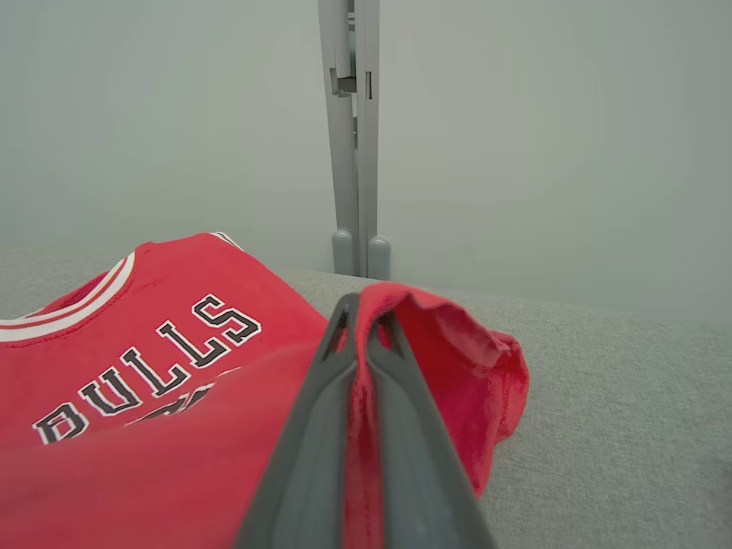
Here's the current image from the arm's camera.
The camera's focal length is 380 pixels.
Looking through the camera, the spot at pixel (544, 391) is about 10.5 in away.
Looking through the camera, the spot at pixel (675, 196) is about 19.8 in away.
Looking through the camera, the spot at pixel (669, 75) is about 16.8 in away.
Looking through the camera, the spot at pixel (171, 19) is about 20.3 in away.
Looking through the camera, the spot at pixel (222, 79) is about 21.8 in away.
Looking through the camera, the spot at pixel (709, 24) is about 15.4 in away.
